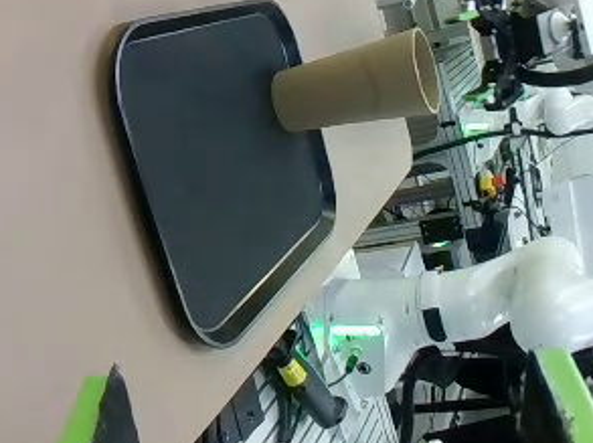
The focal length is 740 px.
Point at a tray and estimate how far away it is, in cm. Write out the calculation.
Pixel: (239, 193)
Edge pixels: (186, 14), (267, 305)
Span in pixels = √((267 − 186)² + (305 − 14)²) = 302 px
True span ≈ 26.2 cm
Distance = focal length × true span / span in pixels = 740 × 26.2 / 302 = 64.2 cm
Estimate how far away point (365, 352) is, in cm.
107.0
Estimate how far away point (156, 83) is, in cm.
55.9
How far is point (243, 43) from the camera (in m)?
0.705
